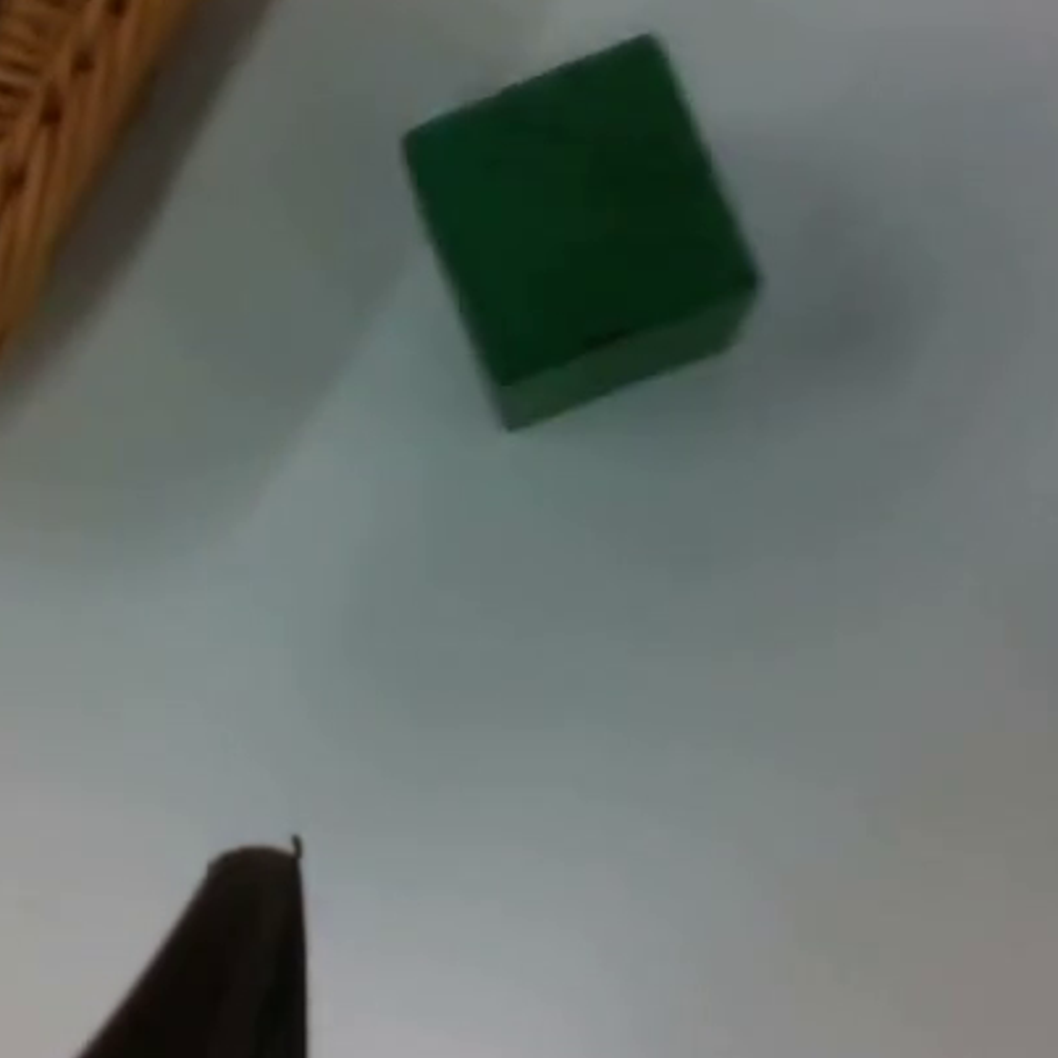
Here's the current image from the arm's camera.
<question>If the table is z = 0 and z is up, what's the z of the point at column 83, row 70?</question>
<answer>It's 6.1 centimeters up.</answer>
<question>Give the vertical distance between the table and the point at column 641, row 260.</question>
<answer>It's 5.0 centimeters up.</answer>
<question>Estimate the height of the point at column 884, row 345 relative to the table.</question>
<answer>It's 0.0 centimeters up.</answer>
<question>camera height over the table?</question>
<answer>The camera is at 31.5 centimeters.</answer>
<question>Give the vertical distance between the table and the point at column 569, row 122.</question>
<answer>It's 5.0 centimeters up.</answer>
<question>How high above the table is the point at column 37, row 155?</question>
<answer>It's 6.2 centimeters up.</answer>
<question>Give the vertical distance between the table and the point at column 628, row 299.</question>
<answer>It's 5.0 centimeters up.</answer>
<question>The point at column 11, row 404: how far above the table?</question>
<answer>It's 0.0 centimeters up.</answer>
